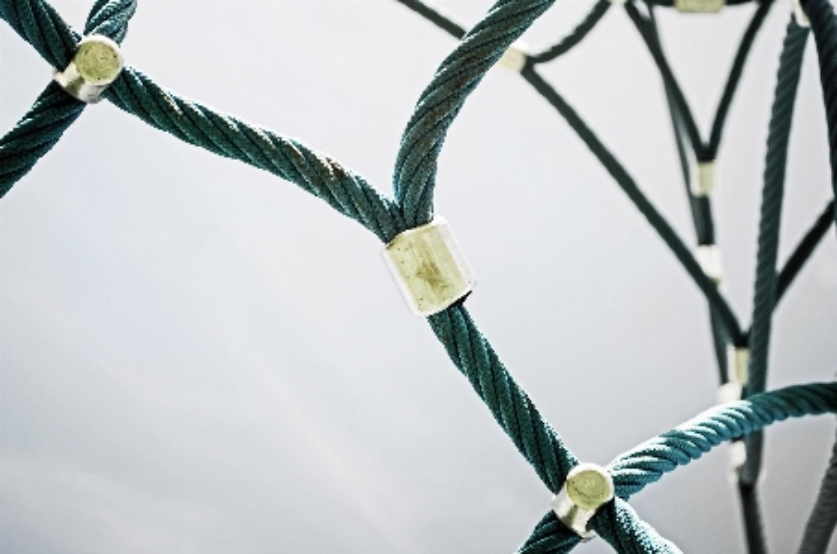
Q1. Estimate the distance from the camera to the shiny metal fitting seen at (428, 267). Reply in plain English.
A1. I'd estimate 0.710 m.

Q2. Find the true width of the shiny metal fitting seen at (428, 267). Reply in plain English.
A2. roughly 0.032 m

